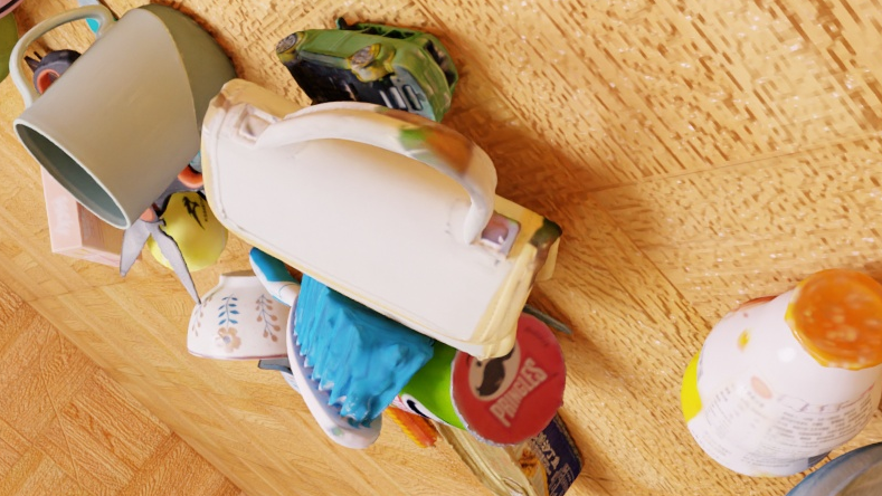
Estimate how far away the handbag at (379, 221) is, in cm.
45.1
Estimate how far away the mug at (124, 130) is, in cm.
57.3
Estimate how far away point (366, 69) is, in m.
0.427
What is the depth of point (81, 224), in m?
0.806
